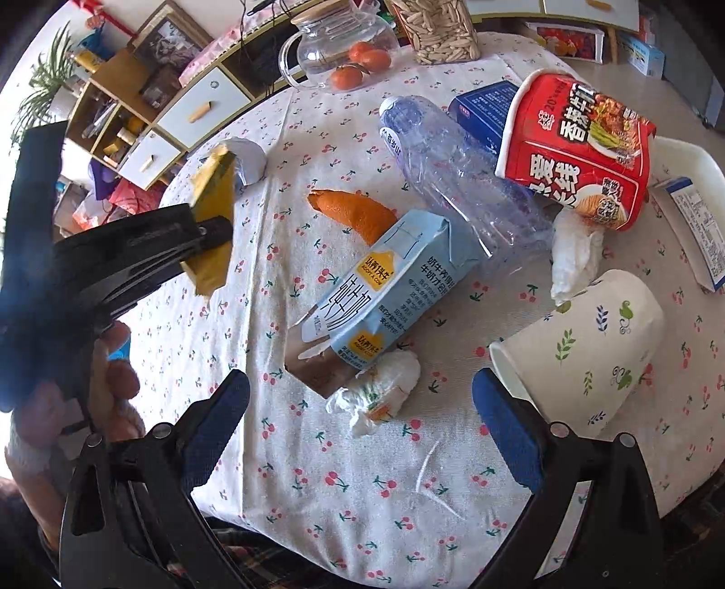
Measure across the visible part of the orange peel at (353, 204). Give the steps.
Physical size ≈ 2.7 cm
Edge pixels: (341, 224), (361, 194)
Size in the image = sqrt((361 - 341)^2 + (224 - 194)^2) = 36 px
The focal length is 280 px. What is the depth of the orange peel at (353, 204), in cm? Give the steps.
Distance = focal length * physical size / size in the image = 280 * 2.7 / 36 = 21.0 cm
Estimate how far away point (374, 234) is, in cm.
18.9
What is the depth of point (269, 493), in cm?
17.3
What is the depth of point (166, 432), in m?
0.061
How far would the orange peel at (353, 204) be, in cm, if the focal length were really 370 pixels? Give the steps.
Distance = focal length * physical size / size in the image = 370 * 2.7 / 36 = 27.8 cm
